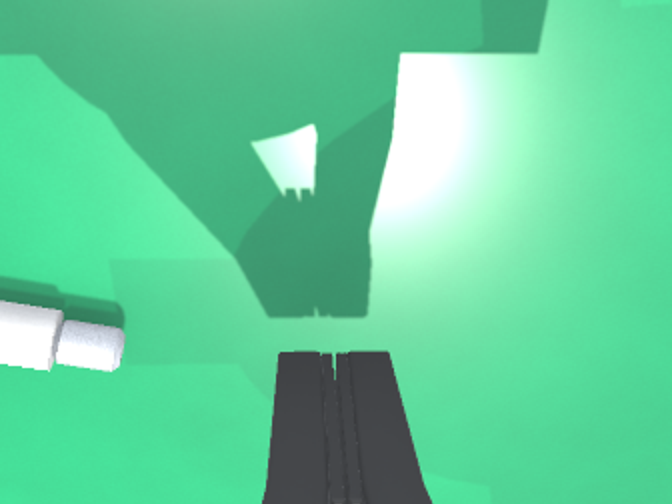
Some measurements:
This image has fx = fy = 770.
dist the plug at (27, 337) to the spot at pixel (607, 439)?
14.0 cm
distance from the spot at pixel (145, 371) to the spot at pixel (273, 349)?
3.0 cm
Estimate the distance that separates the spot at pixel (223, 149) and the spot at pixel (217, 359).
5.5 cm
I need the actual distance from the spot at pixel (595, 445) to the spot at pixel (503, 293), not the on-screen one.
5.9 cm
